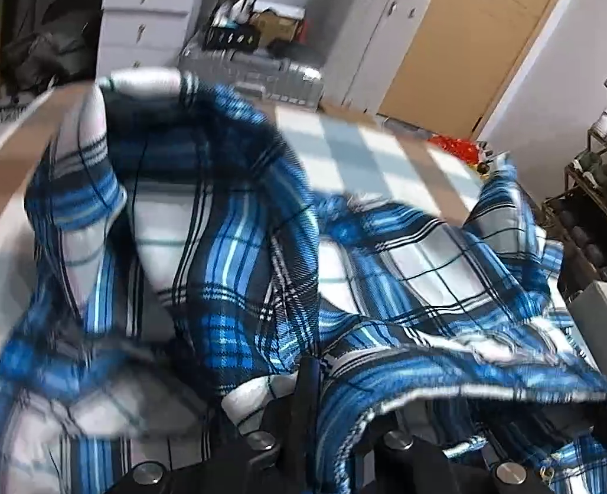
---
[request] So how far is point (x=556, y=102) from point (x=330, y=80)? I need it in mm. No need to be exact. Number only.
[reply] 1163
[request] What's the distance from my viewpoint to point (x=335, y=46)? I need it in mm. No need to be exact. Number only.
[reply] 1154
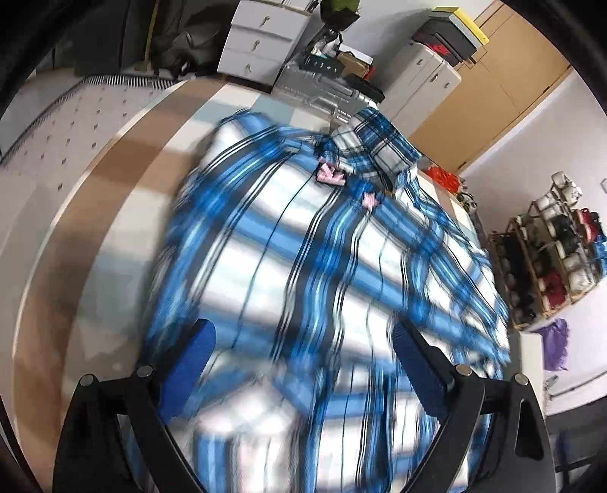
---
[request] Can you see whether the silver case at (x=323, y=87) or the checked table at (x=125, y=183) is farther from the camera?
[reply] silver case
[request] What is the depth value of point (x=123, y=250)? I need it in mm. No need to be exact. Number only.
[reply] 146
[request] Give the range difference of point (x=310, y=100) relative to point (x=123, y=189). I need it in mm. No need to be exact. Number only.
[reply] 755
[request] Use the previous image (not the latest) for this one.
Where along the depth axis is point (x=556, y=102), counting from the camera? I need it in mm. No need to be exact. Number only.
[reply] 1390
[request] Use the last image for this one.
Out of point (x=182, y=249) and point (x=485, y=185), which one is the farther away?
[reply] point (x=485, y=185)
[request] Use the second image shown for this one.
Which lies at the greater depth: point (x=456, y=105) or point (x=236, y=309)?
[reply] point (x=456, y=105)
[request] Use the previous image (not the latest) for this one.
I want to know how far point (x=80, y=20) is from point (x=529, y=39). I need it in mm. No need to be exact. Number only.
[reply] 2135
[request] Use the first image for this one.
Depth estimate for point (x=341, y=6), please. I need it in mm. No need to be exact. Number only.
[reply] 1182
